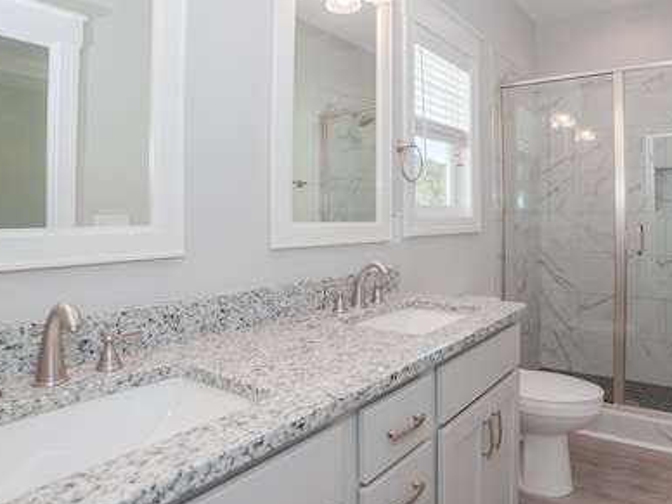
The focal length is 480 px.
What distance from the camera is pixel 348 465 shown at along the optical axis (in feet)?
2.94

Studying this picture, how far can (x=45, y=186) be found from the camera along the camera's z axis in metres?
1.03

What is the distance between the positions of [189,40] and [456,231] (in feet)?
4.80

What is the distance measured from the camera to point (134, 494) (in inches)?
22.2

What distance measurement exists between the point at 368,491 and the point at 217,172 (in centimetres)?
83

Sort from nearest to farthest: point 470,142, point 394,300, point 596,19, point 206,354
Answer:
point 206,354 → point 394,300 → point 470,142 → point 596,19

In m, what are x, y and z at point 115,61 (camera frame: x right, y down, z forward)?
(-0.46, -0.41, 1.11)

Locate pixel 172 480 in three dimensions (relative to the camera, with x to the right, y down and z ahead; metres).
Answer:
(-0.18, 0.26, 0.60)

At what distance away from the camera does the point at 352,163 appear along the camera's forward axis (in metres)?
1.68

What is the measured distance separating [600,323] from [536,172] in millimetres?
1065

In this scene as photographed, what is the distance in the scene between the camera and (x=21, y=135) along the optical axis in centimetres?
101

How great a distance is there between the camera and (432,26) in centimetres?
205

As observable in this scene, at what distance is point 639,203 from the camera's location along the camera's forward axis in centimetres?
257

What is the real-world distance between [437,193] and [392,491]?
1.47 m

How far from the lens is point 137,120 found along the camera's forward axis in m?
1.15

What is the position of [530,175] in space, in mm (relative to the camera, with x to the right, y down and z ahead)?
(1304, -509, 2999)

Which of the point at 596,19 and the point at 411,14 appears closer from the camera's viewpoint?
the point at 411,14

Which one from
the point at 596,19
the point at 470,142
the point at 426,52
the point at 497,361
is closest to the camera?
the point at 497,361

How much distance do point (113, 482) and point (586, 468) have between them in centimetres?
219

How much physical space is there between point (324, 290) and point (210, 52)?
2.42 feet

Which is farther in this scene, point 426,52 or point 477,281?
point 477,281

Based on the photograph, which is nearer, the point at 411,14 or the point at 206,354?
the point at 206,354

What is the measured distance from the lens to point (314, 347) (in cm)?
112
